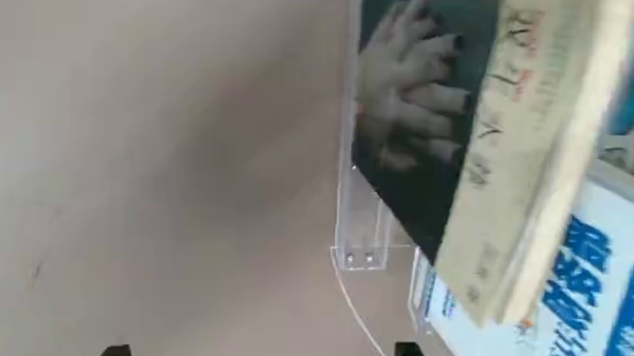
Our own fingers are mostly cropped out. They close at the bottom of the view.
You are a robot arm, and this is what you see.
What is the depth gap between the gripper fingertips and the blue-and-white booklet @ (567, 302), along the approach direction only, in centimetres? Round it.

6 cm

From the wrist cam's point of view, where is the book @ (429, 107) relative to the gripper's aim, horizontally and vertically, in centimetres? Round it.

Right by 9 cm and up by 9 cm

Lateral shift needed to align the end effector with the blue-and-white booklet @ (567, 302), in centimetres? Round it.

Right by 14 cm

